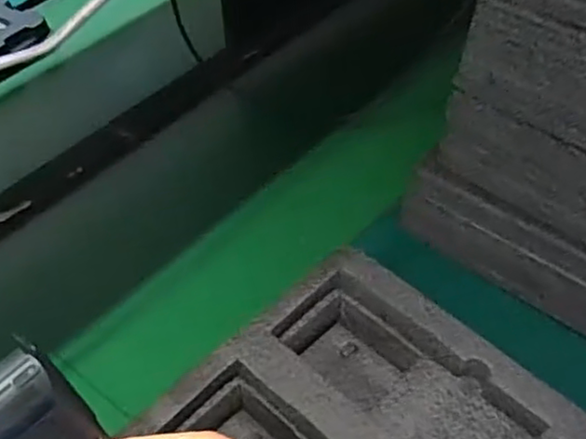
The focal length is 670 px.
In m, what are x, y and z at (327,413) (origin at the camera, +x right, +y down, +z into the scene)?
(0.023, 0.134, 0.443)

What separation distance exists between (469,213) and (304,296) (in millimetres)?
183

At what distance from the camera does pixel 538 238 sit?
0.566 m

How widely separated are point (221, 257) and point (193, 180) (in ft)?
0.578

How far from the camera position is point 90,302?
78.9 centimetres

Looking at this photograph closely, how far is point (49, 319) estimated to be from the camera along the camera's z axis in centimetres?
76.6

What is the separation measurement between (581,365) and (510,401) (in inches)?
5.64

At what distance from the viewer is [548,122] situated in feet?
1.696

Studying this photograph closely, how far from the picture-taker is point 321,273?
532 millimetres

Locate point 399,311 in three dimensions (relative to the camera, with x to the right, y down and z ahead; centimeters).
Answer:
(8.1, 7.3, 50.8)

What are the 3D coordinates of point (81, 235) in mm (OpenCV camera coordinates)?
(-247, 24, 776)

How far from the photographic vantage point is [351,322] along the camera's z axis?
1.822 ft

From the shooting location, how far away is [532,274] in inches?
23.02

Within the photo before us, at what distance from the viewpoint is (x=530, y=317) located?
23.69 inches

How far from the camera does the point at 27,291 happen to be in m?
0.750
